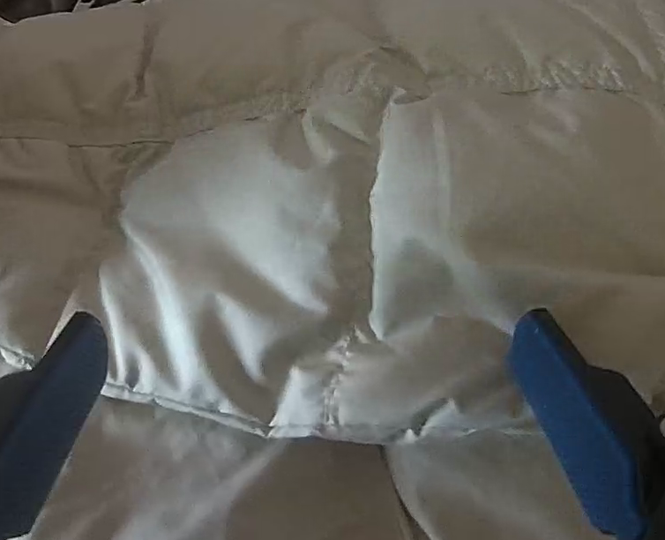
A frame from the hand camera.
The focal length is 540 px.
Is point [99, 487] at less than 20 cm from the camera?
Yes.
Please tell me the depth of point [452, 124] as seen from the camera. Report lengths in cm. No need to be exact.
13 cm.
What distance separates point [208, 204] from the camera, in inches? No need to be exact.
I'd estimate 6 in.
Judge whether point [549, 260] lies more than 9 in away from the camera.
No.
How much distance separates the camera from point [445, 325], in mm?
Point [445, 325] sits about 122 mm away.
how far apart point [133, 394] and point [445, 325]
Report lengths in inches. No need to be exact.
Straight line: 3 in.
